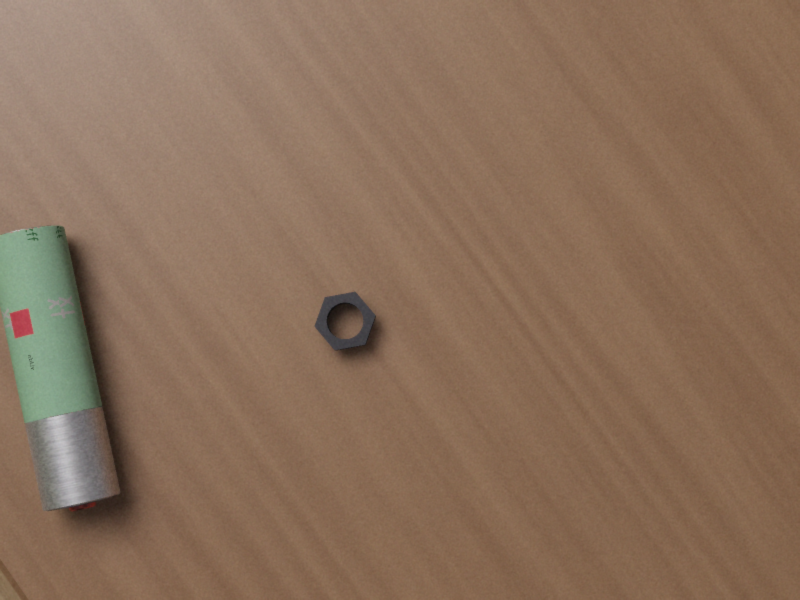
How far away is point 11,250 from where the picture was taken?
37.2cm

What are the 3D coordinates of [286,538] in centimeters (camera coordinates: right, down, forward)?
(-2.7, 5.7, 38.6)

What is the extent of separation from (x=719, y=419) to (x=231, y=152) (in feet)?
0.44

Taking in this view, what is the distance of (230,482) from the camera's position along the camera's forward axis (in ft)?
1.27

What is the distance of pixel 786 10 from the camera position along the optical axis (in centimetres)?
39.2

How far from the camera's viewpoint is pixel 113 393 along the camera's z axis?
1.274 ft

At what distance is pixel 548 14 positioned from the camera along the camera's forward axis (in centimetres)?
39.2

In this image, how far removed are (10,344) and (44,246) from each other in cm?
2.4

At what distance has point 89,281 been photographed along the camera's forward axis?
1.278 feet

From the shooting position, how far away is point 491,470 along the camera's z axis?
0.39 m

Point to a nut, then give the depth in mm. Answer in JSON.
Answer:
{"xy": [325, 314], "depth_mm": 382}

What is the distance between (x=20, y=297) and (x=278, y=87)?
0.08 m

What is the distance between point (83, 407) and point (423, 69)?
0.12 meters

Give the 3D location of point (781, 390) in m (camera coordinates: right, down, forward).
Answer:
(0.092, 0.022, 0.387)

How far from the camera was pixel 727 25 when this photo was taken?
0.39 meters
